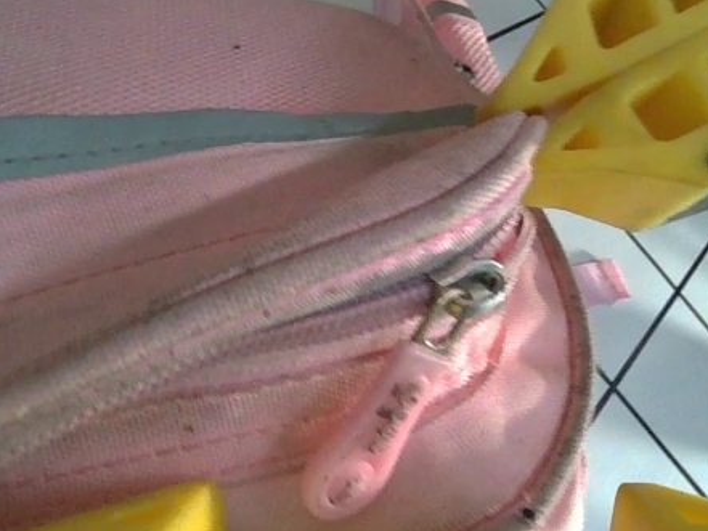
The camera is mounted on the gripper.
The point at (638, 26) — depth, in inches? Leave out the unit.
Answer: 4.4
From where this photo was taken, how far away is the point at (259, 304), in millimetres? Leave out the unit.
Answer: 86
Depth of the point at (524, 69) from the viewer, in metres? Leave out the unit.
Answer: 0.116
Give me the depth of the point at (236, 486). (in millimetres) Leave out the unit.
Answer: 95
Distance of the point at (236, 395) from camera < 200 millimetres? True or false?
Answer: true
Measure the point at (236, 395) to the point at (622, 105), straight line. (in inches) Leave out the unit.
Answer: 3.2
